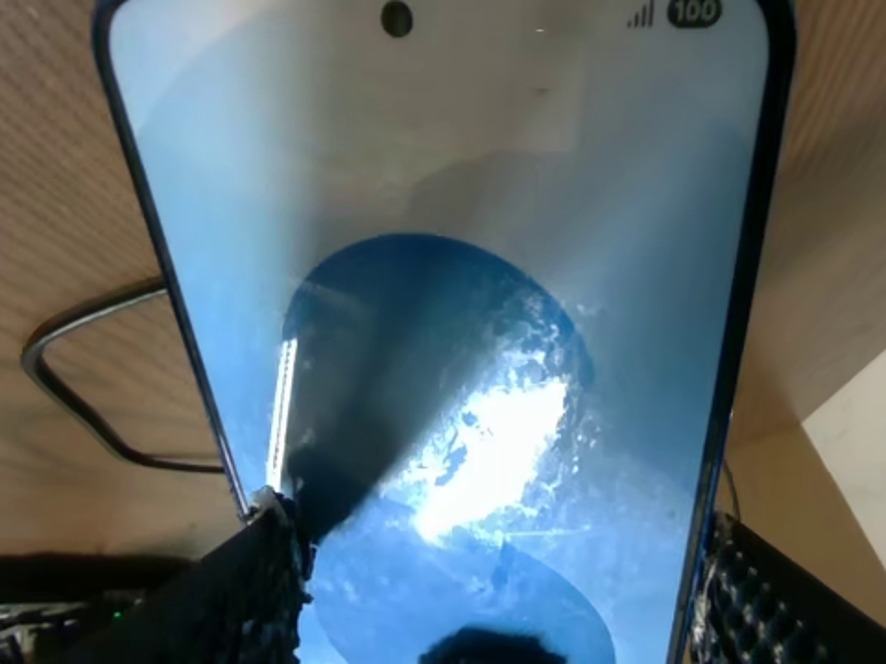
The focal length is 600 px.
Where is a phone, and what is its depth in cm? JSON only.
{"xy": [453, 177], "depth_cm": 6.9}
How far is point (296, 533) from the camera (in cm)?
9.2
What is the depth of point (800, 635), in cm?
6.3
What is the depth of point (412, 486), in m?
0.09
